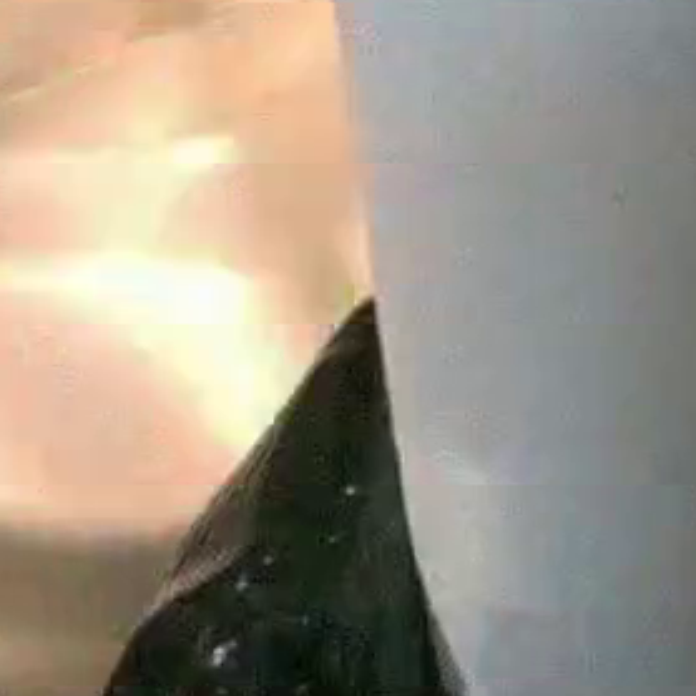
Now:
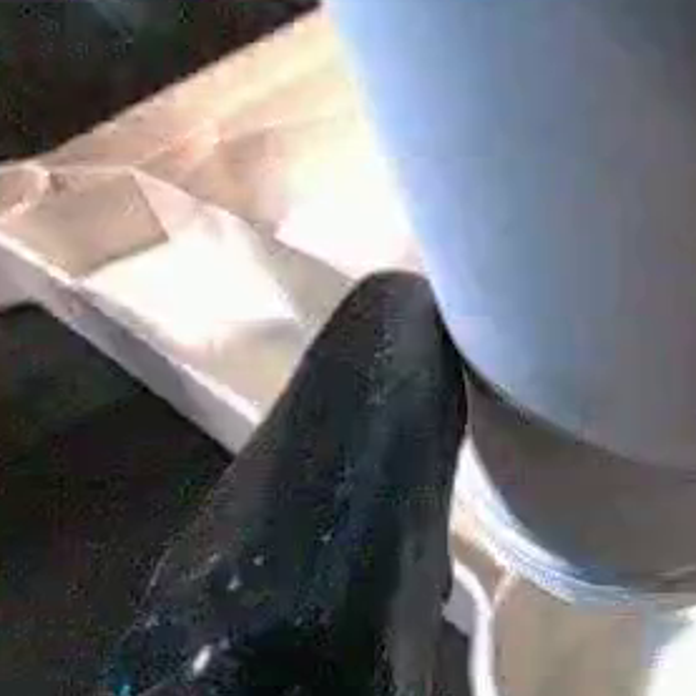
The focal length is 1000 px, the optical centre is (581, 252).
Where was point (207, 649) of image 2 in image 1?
on the gripper
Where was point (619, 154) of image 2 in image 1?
moved
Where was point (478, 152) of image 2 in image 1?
moved
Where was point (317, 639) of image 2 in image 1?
on the gripper
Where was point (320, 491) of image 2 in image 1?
on the gripper
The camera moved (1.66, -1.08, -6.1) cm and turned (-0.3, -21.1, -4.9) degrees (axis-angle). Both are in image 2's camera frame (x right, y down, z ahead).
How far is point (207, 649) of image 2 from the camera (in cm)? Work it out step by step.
Same point in image 1: it moves with the camera, so can't triangulate
Depth by eye ≈ 5.8 cm
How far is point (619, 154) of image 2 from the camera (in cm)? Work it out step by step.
Same point in image 1: it moved, so can't triangulate
Depth by eye ≈ 6.1 cm
